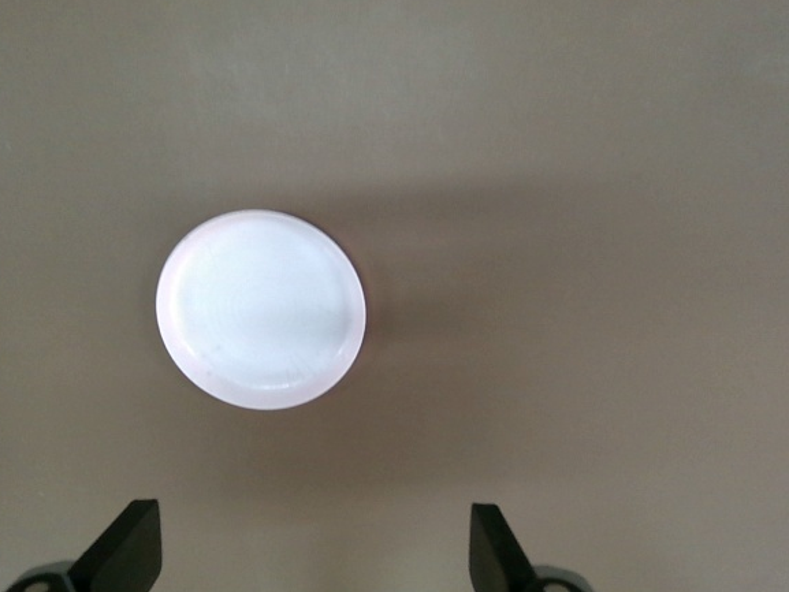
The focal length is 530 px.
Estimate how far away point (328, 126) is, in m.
0.436
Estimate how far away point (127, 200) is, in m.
0.454
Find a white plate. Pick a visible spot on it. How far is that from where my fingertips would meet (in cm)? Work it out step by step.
Where the fingertips would meet: at (319, 516), depth: about 16.4 cm
White plate: at (261, 308), depth: about 48.2 cm
Ahead = object depth - fingertip depth = 48.2 - 16.4 = 31.8 cm
Right of the fingertips: about -7.4 cm
Down from the fingertips: about -7.4 cm
Distance = sqrt(ahead^2 + right^2 + down^2) = sqrt(31.8^2 + (-7.4)^2 + (-7.4)^2) = 33.5 cm
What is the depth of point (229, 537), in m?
0.572
